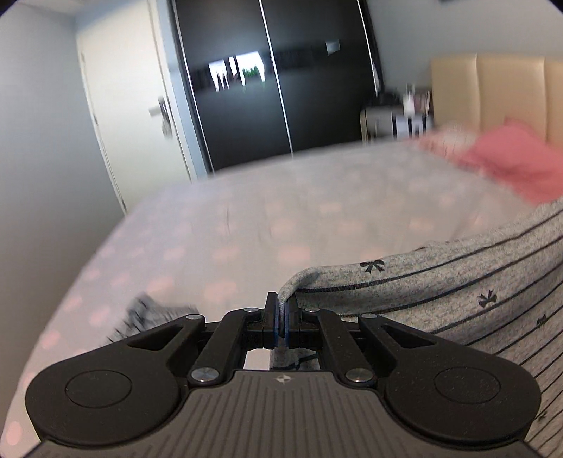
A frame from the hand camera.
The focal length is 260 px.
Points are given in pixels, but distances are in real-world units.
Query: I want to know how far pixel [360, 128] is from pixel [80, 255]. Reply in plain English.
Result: Straight line: 2.53 m.
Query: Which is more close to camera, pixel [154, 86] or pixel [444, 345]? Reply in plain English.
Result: It's pixel [444, 345].
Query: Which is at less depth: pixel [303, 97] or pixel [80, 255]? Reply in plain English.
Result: Pixel [80, 255] is closer.
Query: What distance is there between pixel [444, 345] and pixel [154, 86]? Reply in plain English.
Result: About 2.40 m.
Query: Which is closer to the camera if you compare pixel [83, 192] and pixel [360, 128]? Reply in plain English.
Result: That's pixel [83, 192].
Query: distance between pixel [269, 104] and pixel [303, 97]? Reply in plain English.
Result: About 0.30 m, straight-line.
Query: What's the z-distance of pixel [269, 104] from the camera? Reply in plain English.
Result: Somewhere near 2.03 m.
